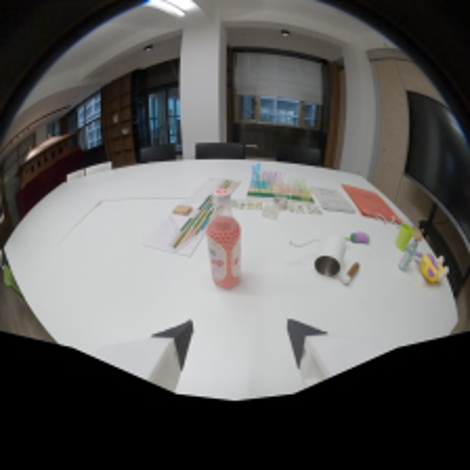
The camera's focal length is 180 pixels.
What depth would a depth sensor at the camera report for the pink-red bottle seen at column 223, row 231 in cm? about 31.8 cm
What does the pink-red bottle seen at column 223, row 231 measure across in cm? about 5.7 cm
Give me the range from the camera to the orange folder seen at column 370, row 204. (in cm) about 76.4 cm
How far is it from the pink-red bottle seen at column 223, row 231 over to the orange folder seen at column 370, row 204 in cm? about 87.5 cm
